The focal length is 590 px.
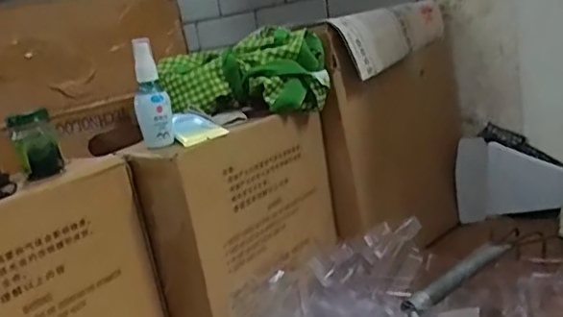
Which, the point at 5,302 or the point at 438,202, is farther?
the point at 438,202

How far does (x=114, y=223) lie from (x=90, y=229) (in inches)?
1.13

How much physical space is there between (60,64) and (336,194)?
42.3 cm

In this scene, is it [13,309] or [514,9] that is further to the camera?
[514,9]

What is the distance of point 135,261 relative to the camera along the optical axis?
65.6 cm

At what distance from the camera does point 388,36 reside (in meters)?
0.857

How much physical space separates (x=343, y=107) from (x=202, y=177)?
0.271m

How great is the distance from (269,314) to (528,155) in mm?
576

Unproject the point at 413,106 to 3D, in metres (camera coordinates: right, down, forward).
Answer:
(0.214, -0.085, 0.959)

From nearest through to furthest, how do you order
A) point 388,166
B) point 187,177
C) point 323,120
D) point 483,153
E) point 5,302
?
point 5,302, point 187,177, point 323,120, point 388,166, point 483,153

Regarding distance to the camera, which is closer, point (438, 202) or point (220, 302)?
point (220, 302)

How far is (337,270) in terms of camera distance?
2.486 ft

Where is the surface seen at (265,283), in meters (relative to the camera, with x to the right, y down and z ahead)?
(-0.019, 0.152, 0.719)

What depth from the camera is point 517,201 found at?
3.449 feet

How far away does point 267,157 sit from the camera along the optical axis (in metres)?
0.738

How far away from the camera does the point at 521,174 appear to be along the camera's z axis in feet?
3.405

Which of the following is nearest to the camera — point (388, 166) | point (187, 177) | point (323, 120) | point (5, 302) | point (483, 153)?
point (5, 302)

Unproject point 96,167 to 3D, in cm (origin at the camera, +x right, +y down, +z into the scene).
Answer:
(-19.4, 1.0, 62.2)

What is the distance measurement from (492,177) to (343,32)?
0.417 meters

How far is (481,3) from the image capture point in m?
1.013

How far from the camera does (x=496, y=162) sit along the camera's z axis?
1028 mm

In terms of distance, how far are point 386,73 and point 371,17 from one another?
0.086 m

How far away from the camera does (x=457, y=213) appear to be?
3.392 feet
